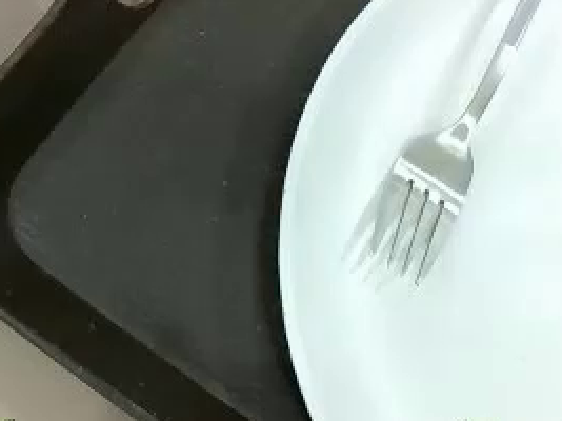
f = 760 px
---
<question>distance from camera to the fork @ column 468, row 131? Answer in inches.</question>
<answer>10.4 inches</answer>
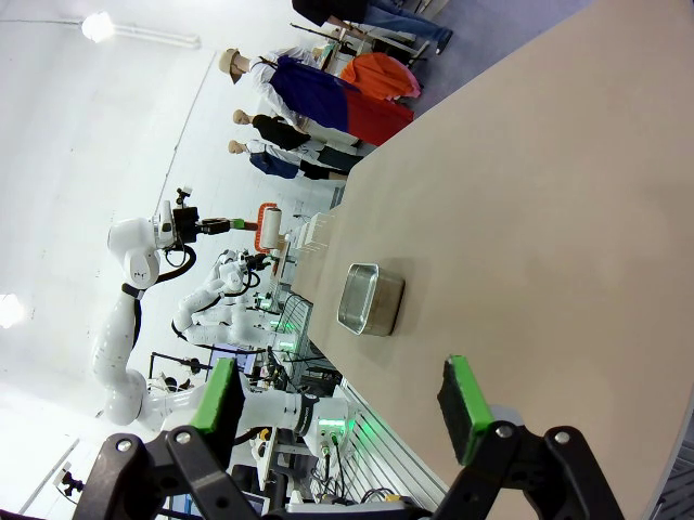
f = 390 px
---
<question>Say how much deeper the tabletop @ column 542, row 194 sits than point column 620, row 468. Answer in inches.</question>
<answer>7.0 inches</answer>
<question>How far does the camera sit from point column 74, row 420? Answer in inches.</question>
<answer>129.0 inches</answer>
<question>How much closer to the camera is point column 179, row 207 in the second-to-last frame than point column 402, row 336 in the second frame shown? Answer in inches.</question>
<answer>15.0 inches</answer>
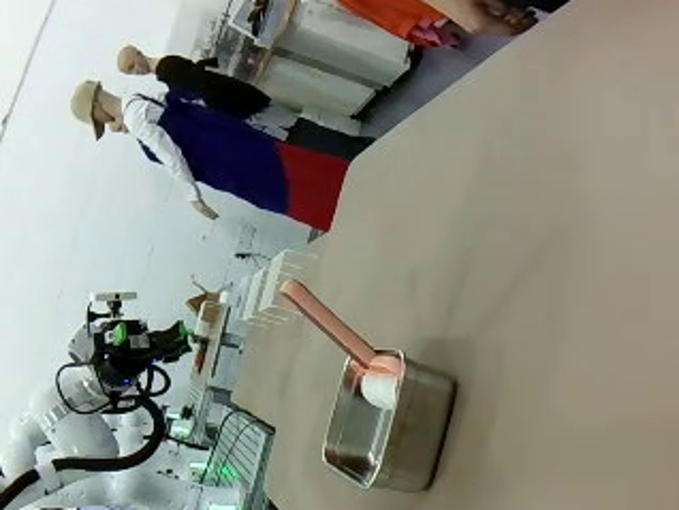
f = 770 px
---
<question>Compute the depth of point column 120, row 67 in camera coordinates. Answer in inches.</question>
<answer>164.1 inches</answer>
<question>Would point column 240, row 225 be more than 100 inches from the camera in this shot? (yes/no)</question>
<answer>yes</answer>
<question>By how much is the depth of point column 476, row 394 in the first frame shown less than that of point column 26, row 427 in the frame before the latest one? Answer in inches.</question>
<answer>95.2 inches</answer>
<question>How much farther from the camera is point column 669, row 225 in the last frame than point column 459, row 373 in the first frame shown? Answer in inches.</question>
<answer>7.6 inches</answer>
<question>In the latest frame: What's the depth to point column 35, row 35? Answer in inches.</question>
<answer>169.3 inches</answer>
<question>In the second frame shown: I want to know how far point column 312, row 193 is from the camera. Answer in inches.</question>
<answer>219.5 inches</answer>
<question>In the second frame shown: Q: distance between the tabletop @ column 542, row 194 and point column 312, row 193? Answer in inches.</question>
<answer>209.6 inches</answer>
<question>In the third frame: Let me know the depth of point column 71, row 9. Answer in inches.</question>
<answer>171.9 inches</answer>
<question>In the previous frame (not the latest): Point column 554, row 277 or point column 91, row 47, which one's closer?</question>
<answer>point column 554, row 277</answer>
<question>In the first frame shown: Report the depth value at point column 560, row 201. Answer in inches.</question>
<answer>10.9 inches</answer>
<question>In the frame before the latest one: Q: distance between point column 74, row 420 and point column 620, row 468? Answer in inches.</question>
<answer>183.6 inches</answer>
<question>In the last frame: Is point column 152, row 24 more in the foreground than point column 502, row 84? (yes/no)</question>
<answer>no</answer>
